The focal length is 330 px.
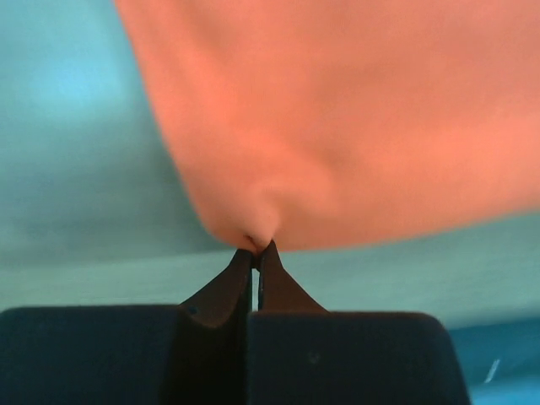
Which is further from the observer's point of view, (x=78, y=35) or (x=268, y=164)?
(x=268, y=164)

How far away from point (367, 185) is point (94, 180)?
0.366 ft

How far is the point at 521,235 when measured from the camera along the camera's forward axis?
19.1 centimetres

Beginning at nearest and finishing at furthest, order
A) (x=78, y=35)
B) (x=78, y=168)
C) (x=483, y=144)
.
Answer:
1. (x=78, y=35)
2. (x=78, y=168)
3. (x=483, y=144)

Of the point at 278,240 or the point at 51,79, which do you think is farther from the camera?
the point at 278,240

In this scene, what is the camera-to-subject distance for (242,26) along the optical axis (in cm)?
9.9

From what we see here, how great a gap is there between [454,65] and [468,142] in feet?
0.122

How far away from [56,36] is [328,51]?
83 mm

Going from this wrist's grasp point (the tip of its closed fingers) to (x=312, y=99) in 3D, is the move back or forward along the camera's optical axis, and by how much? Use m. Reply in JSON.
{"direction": "back", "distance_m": 0.031}

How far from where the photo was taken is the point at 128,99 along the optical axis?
109 millimetres

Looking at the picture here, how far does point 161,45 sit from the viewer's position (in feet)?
0.323

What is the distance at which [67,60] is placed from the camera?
0.099 m

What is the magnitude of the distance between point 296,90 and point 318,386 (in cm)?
10.4

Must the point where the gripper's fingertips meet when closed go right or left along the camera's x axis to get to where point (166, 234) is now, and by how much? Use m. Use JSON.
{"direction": "left", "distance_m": 0.041}

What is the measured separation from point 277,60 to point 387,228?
10.0cm

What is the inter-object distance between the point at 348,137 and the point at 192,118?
60 mm

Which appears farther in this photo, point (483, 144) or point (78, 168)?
point (483, 144)

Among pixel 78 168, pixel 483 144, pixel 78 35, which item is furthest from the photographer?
pixel 483 144

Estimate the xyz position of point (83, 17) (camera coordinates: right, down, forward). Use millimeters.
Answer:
(-54, -54, 93)

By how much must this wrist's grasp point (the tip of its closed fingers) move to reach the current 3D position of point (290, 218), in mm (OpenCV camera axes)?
(14, -11, 1)

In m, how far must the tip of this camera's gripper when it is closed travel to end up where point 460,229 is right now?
0.111

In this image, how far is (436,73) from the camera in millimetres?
119

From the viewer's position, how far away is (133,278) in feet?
0.529

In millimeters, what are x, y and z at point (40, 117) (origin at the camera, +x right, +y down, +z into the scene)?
(-76, -30, 108)

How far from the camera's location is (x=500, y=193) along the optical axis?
16.2 cm

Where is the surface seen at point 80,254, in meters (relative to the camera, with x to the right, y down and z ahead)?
(-0.086, 0.021, 0.146)

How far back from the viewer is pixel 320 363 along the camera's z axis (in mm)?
31
